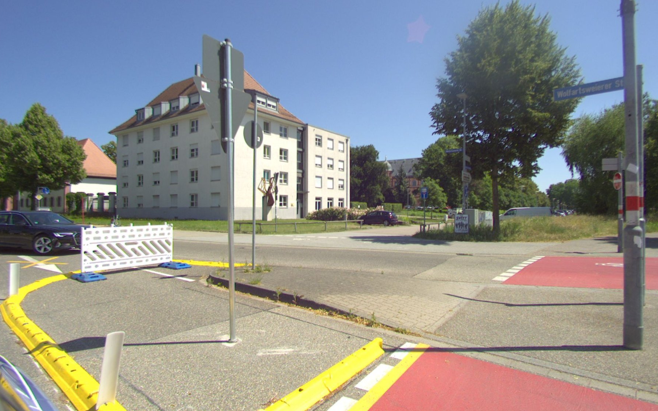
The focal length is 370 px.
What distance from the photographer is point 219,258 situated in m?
11.0

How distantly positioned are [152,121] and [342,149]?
2586 cm

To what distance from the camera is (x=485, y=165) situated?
1972 cm

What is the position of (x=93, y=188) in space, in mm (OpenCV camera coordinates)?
(-41137, -2988, 62526)

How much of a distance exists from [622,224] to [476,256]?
18073mm

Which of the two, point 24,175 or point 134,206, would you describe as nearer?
point 24,175

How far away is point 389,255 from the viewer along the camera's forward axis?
1165cm

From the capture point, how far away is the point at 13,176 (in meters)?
32.1

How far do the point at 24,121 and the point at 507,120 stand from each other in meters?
39.7

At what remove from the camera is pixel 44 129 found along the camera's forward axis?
109 feet

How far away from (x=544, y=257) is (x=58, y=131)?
41.2 m

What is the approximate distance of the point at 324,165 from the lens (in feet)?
164

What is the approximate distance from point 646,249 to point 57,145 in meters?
41.4

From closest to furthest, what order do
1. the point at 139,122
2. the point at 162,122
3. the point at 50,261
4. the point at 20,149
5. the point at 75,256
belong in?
1. the point at 50,261
2. the point at 75,256
3. the point at 20,149
4. the point at 162,122
5. the point at 139,122

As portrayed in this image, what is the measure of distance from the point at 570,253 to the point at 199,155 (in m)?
35.3

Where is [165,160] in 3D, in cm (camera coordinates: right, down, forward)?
(-1944, -521, 4291)

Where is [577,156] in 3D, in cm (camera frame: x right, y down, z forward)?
(2298, -447, 3485)

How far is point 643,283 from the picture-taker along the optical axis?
739cm

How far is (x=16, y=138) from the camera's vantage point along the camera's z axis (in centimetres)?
3193

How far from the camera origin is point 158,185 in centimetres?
4397

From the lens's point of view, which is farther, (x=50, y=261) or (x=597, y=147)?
(x=597, y=147)

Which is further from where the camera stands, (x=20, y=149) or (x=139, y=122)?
(x=139, y=122)

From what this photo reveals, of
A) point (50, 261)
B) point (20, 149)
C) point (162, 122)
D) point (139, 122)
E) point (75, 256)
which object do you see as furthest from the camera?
point (139, 122)
